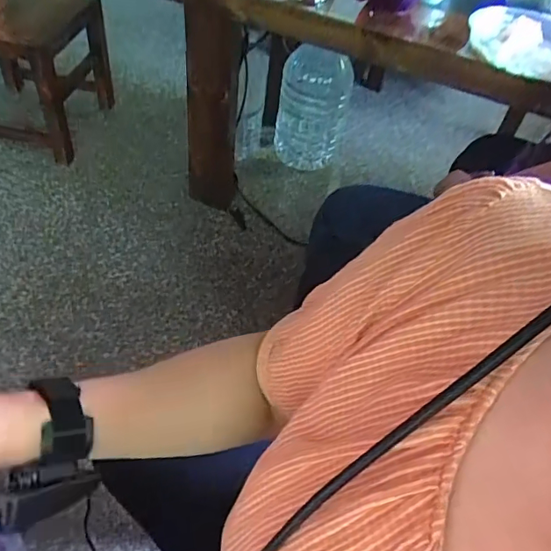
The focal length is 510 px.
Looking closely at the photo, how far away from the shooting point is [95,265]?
1.424 m

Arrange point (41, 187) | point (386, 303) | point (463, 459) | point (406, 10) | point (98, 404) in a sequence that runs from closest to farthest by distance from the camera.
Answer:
point (463, 459), point (386, 303), point (98, 404), point (406, 10), point (41, 187)

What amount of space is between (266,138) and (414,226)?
62.86 inches

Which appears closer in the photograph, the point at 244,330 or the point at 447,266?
the point at 447,266

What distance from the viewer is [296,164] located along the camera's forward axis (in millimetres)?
1794

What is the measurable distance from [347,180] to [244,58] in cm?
66.3

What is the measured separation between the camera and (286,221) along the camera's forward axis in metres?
1.634

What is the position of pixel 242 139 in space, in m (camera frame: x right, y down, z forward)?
(-0.112, -0.463, 1.726)

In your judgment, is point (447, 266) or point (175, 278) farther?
point (175, 278)

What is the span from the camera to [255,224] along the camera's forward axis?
1610 millimetres

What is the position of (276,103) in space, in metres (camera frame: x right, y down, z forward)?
(0.004, -0.583, 1.720)

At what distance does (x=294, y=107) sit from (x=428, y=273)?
151.0 centimetres

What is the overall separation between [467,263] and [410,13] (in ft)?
3.247

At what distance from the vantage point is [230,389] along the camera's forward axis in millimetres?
420

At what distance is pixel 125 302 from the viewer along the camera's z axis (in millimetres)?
1358

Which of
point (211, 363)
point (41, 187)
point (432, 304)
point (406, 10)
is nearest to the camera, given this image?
point (432, 304)

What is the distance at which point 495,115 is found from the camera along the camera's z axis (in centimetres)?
224.5

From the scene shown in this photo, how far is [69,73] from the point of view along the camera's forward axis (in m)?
1.910

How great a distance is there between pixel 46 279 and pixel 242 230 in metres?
0.592

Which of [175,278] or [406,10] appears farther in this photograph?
[175,278]

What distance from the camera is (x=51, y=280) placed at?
54.17 inches

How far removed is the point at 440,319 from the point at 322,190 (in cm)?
159.1

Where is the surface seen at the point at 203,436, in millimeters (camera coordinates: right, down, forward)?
(-60, 134, 420)
